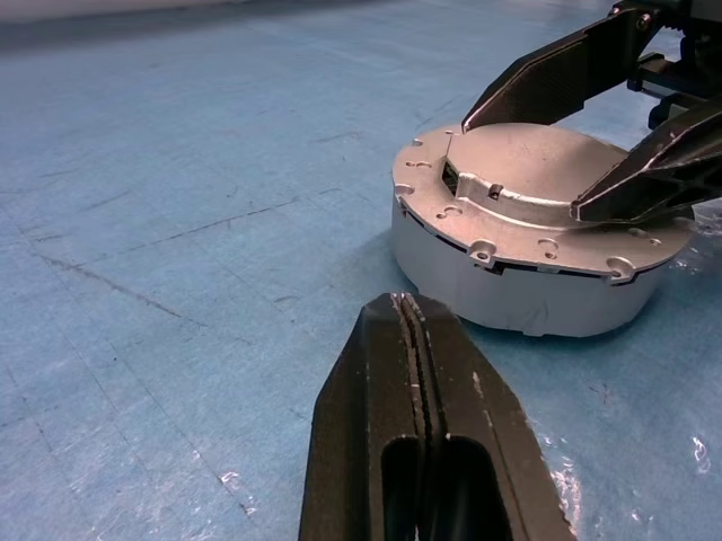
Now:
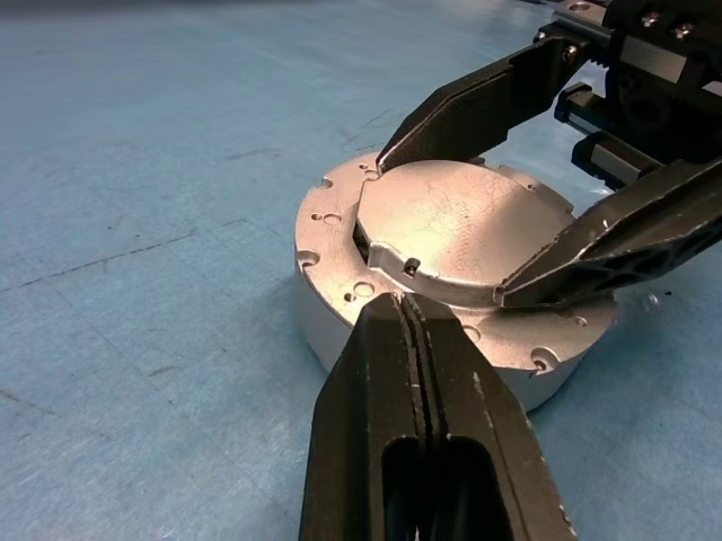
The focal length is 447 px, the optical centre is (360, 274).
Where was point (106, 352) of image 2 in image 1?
[239, 285]
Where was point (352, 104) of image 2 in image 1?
[425, 92]
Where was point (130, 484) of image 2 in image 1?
[269, 375]
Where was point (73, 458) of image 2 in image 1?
[225, 356]
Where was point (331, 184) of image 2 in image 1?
[421, 143]
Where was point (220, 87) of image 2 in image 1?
[305, 83]
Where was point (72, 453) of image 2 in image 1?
[224, 353]
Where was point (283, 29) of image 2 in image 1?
[356, 31]
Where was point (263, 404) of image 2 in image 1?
hidden
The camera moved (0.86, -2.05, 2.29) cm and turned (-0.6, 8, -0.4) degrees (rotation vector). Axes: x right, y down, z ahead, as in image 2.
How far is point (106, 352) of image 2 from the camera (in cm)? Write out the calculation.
In image 1: (239, 285)
Lens distortion: small
Corrected for the turn = (239, 285) rotated by (0.6, -8, 0.4) degrees = (169, 280)
Shift in y = 280 − 352 = -72 px
Pixels from centre = 280 − 274 = 6 px
Depth = (focal length × move down − pixels from centre × move ahead) ÷ shift = (447 × (-2.05) − 6 × 2.29) ÷ (-72) = (-916.35 − 13.74) ÷ (-72) = -930.09 ÷ (-72) = 12.9 cm
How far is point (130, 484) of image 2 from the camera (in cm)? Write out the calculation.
In image 1: (269, 375)
Lens distortion: small
Corrected for the turn = (269, 375) rotated by (0.6, -8, 0.4) degrees = (201, 373)
Shift in y = 373 − 484 = -111 px
Pixels from centre = 373 − 274 = 99 px
Depth = (focal length × move down − pixels from centre × move ahead) ÷ shift = (447 × (-2.05) − 99 × 2.29) ÷ (-111) = (-916.35 − 226.71) ÷ (-111) = -1143.06 ÷ (-111) = 10.3 cm
